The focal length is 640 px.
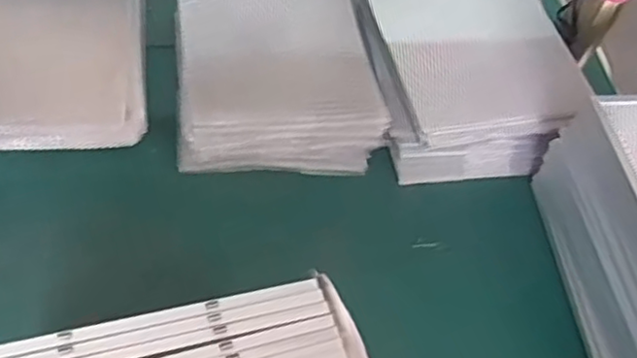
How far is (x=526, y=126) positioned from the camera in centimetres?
94.8

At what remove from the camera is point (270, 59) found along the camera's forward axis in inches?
37.01

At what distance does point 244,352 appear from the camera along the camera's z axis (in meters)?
0.484

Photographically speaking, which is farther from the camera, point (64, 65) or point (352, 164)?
point (352, 164)

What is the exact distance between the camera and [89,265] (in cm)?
91.6

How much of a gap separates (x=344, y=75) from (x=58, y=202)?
1.496ft

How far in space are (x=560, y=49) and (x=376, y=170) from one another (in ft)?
1.123

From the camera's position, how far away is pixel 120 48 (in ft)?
2.828

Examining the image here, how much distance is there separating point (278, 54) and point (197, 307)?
53.9cm

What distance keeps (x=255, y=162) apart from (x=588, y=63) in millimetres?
618

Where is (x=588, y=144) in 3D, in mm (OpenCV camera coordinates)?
(334, -47, 849)

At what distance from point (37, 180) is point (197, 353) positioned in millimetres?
521

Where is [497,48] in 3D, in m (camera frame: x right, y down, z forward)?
(0.295, -0.222, 1.096)

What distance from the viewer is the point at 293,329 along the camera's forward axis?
1.647ft

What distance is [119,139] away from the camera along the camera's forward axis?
0.849 metres

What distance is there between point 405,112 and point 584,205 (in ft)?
0.847

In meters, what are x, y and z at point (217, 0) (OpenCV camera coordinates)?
(-0.157, -0.275, 0.956)

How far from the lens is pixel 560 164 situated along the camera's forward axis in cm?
91.7

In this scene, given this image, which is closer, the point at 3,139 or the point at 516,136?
the point at 3,139

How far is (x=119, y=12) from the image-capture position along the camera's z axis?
888 millimetres

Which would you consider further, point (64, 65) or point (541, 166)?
point (541, 166)
